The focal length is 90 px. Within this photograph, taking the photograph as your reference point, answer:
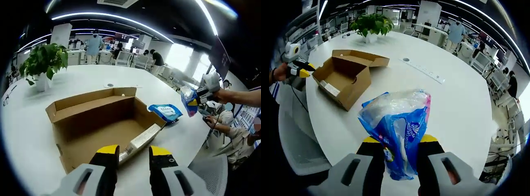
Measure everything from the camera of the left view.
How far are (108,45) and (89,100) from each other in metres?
5.471

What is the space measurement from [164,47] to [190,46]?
1.725 metres

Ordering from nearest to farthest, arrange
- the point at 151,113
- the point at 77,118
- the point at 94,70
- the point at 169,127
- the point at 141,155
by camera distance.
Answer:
1. the point at 77,118
2. the point at 141,155
3. the point at 151,113
4. the point at 169,127
5. the point at 94,70

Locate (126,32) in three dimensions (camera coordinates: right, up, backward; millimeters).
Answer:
(-573, 5229, -4444)

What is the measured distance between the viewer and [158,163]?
0.216 ft

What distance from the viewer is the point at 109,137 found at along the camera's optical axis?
0.844ft

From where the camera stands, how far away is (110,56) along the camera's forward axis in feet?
8.276

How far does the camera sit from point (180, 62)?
3764 millimetres

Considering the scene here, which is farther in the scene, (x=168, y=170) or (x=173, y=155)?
(x=173, y=155)

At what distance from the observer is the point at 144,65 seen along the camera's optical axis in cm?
313.3

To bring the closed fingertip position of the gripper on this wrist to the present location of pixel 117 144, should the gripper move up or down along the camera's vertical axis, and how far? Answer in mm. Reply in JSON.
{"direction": "down", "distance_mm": 67}

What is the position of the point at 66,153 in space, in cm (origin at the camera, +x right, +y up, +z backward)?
(-19.2, -13.4, -16.1)

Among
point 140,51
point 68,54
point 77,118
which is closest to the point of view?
point 77,118

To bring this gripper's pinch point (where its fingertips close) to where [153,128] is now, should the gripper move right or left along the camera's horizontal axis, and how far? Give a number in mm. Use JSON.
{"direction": "right", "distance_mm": 61}

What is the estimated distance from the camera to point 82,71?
63.6 centimetres

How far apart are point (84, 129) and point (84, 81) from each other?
0.412 metres

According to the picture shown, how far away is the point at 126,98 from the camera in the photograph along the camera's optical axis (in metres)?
0.299

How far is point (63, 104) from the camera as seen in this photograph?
0.255 meters

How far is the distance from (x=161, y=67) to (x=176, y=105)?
159.27 inches

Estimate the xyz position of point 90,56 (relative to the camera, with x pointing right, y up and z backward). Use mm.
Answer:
(-1337, 1541, -2066)

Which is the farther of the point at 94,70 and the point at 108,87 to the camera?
the point at 94,70

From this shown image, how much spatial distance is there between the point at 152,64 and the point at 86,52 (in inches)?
101.02

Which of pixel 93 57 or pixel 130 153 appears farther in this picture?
pixel 93 57

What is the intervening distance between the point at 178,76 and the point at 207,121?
3.821 metres

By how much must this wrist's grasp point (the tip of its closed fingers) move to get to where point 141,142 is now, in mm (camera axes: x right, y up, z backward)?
(22, -42, -80)

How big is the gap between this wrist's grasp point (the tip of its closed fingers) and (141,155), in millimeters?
158

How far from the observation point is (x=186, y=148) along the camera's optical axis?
0.956 feet
